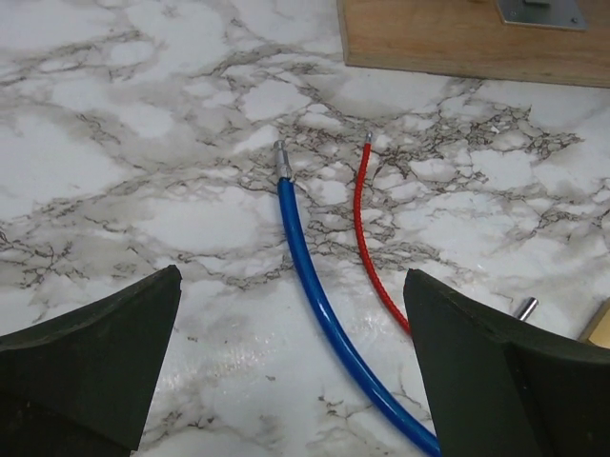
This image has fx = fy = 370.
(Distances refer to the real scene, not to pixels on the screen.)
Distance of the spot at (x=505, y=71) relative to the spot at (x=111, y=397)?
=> Approx. 41.2 cm
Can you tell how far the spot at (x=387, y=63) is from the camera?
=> Approx. 34.4 cm
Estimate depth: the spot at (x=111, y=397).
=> Approx. 9.9 cm
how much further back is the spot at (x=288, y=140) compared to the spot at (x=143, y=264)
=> Approx. 5.6 cm
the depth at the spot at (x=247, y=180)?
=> Approx. 28.0 cm
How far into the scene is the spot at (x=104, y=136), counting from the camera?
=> Approx. 27.7 cm
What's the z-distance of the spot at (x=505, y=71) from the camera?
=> Approx. 36.1 cm
